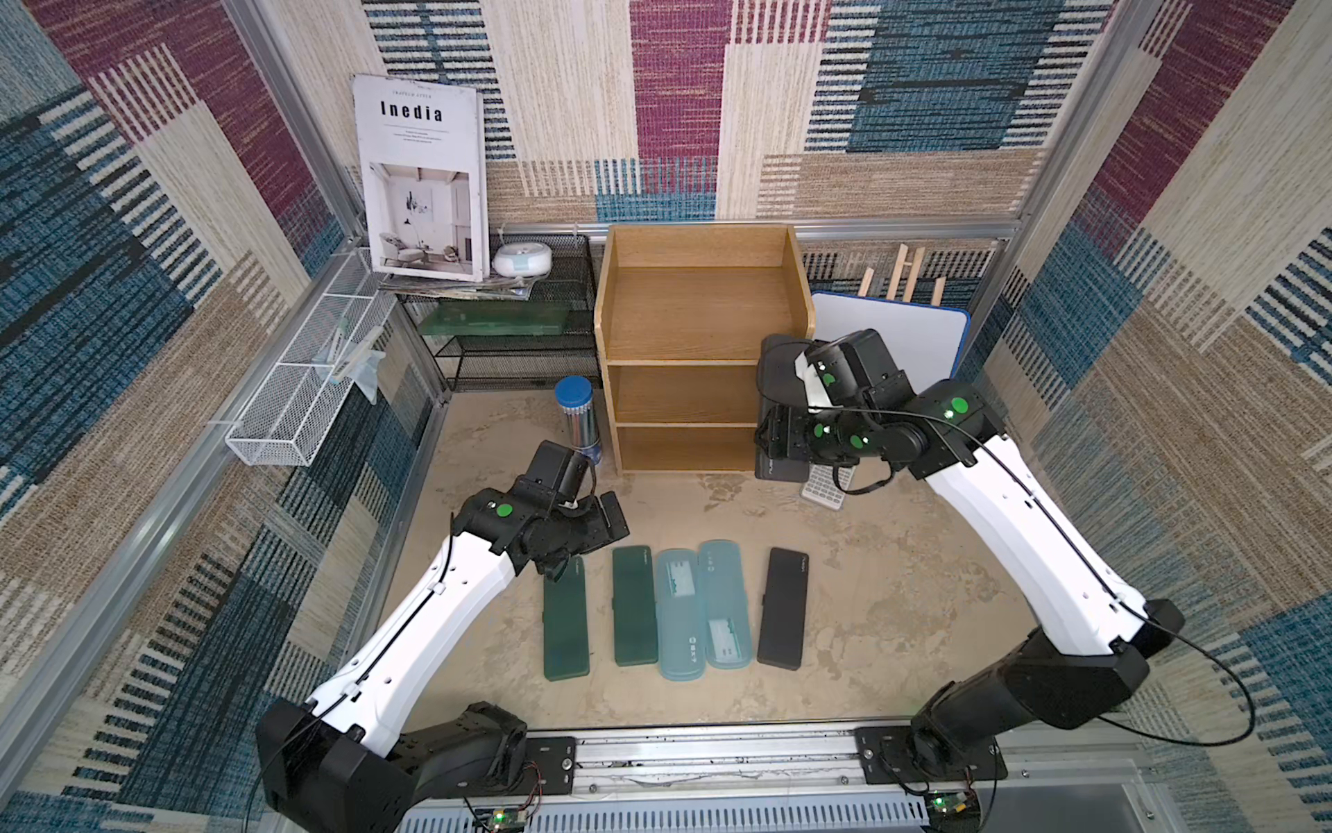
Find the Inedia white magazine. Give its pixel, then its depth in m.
(427, 173), 0.795 m
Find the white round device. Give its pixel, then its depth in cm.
(511, 259), 87.3 cm
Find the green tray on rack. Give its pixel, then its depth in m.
(449, 318), 1.008 m
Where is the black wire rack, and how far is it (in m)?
(553, 336), 0.959 m
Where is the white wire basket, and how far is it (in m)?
(280, 425), 0.707 m
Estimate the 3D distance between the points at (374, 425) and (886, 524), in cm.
99.6
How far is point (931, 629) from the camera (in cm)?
87.5
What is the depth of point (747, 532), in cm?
99.5
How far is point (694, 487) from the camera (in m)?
1.06
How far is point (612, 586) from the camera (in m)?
0.90
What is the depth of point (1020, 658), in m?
0.47
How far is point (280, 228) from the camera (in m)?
0.78
